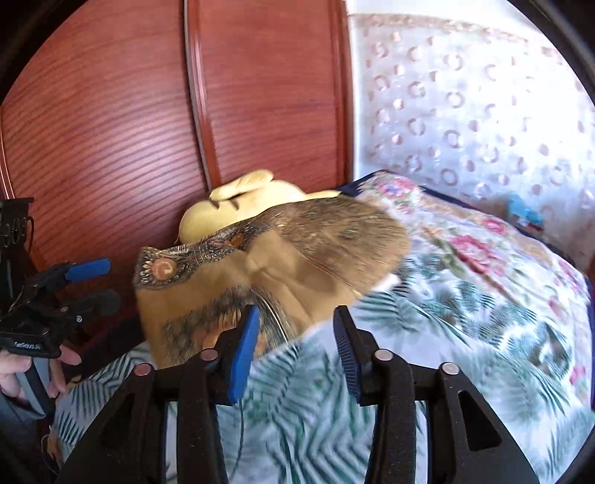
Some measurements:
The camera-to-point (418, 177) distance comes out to 1.562 m.
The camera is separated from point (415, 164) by 1.516 m.
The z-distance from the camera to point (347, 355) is 0.084 m.
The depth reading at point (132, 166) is 0.496 m.
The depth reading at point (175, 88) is 0.471 m.
